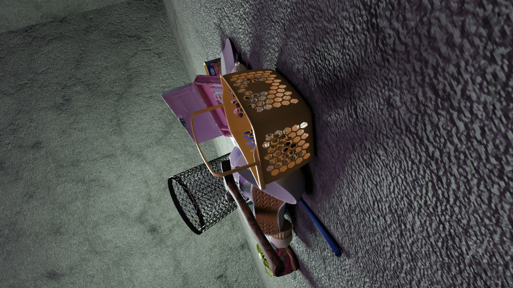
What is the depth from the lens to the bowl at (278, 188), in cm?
67.3
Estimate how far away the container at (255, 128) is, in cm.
58.5
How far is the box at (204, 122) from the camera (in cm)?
94.6
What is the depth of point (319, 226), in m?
0.671
